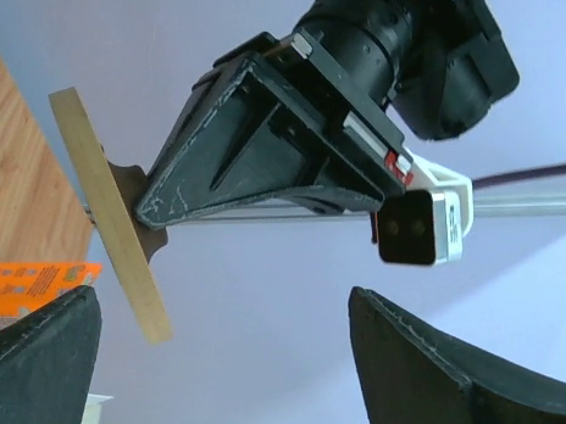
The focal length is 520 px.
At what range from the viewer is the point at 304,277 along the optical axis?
0.883 m

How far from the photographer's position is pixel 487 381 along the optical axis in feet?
0.275

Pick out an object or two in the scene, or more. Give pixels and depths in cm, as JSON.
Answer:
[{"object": "disc", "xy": [109, 232], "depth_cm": 18.5}]

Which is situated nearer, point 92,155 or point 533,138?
point 92,155

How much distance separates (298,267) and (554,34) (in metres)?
0.484

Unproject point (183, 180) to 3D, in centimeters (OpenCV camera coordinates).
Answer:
(-4.3, -1.3, 22.2)

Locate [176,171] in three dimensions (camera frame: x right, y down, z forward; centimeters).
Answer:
(-4.6, -1.7, 22.0)

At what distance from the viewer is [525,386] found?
0.082 m

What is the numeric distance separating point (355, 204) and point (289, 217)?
27.40 inches

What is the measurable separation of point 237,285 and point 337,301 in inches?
6.59

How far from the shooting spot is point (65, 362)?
0.112m

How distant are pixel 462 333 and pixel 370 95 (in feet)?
2.033

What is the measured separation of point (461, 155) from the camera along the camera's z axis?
863 mm

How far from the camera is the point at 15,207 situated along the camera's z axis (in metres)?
0.663

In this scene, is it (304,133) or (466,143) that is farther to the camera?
(466,143)

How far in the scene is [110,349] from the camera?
2.649 ft

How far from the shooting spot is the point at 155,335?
0.199 meters

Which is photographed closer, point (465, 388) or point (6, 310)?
point (465, 388)
